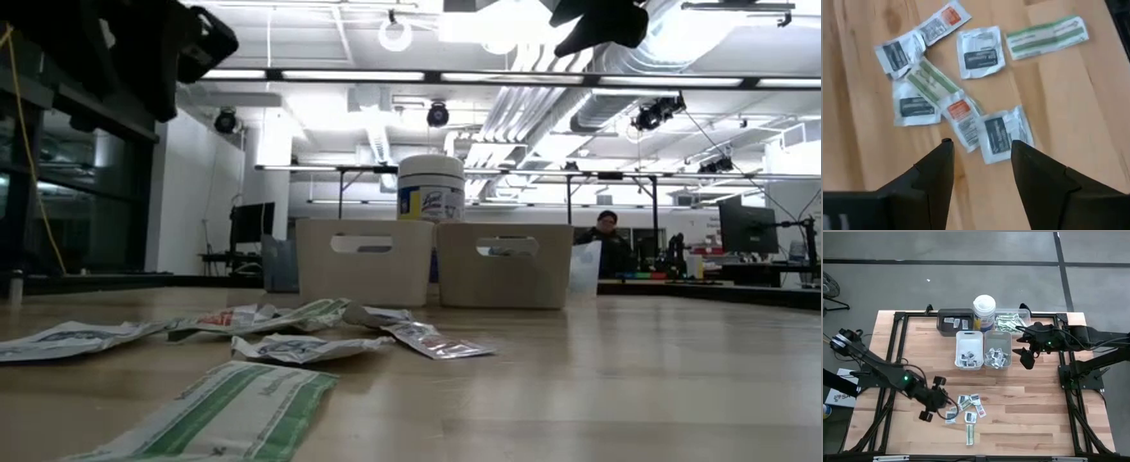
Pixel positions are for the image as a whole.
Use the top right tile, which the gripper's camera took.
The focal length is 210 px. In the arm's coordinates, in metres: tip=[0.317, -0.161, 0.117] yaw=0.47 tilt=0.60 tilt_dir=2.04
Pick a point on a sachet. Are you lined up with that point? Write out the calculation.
Sachet: at (1002, 135)
Spot straight below the gripper: (976, 161)
Offset right in the image ≈ 0.028 m
Offset up in the image ≈ 0.026 m
Image right, in the arm's axes = (cos(yaw), sin(yaw)) = (cos(0.47), sin(0.47)) = (0.892, 0.453)
Image up, in the arm's axes = (-sin(yaw), cos(yaw)) = (-0.453, 0.892)
Move = offset right * image right + offset up * image up = 0.028 * (0.892, 0.453) + 0.026 * (-0.453, 0.892) = (0.013, 0.036) m
Target = tip + move = (0.317, -0.161) + (0.013, 0.036) = (0.330, -0.125) m
Distance to move = sqrt(0.013^2 + 0.036^2) = 0.038 m
Lined up (within 0.02 m)? 0.038 >= 0.02, so no
